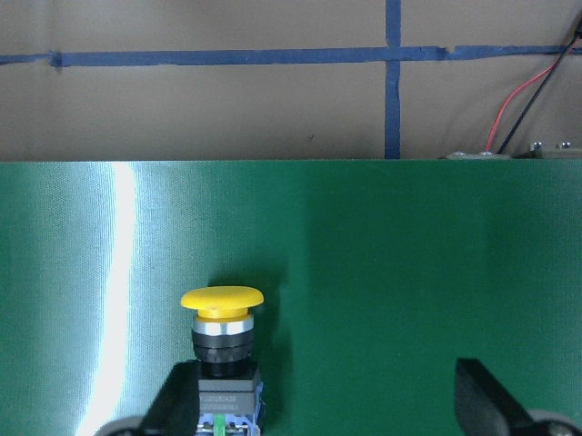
**Question:** gripper-frame offset to the yellow button?
**Answer:** Left by 4.9 cm; up by 1.2 cm; forward by 4.3 cm

